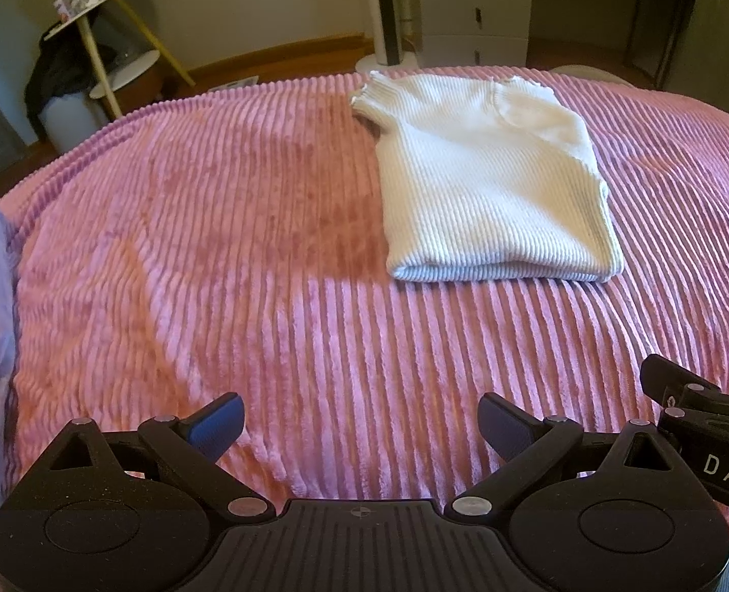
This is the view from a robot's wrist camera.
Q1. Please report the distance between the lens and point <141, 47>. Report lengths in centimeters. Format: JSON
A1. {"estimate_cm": 132.6}

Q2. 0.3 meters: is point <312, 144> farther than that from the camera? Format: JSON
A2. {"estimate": true}

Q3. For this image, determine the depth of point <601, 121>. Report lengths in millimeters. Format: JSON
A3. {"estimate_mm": 370}

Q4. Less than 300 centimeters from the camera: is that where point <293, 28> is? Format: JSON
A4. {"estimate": true}

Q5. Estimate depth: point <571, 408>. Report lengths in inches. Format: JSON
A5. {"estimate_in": 9.3}

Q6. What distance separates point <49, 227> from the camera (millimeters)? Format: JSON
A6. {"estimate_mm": 418}

